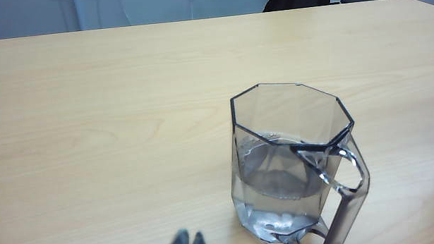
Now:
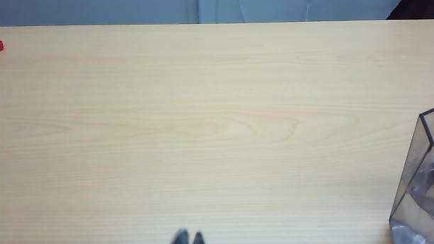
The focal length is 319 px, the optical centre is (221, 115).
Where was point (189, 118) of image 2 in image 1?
[44, 136]
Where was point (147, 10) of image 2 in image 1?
[16, 23]
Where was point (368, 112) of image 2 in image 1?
[227, 101]
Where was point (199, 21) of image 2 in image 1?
[80, 28]
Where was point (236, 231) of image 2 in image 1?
out of view
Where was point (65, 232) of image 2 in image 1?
out of view
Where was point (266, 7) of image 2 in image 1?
[151, 9]
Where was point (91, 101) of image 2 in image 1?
out of view
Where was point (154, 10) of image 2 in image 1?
[26, 21]
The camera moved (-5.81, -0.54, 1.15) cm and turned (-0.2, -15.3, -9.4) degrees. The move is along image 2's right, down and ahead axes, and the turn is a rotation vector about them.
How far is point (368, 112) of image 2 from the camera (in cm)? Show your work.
Match in image 1: (227, 101)
Lens distortion: small
With the camera's turn undone = (227, 101) rotated by (0.2, 15.3, 9.4) degrees = (317, 108)
Parallax in x = 317 − 368 = -51 px
Pixels from centre = 317 − 221 = 96 px
Depth = (focal length × move right − pixels from centre × move ahead) / parallax = (319 × (-5.81) − 96 × 1.15) / (-51) = (-1853.39 − 110.4) / (-51) = -1963.79 / (-51) = 38.5 cm
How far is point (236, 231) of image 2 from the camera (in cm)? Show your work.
Match in image 1: out of view, so can't triangulate
Estimated depth ≈ 25.2 cm
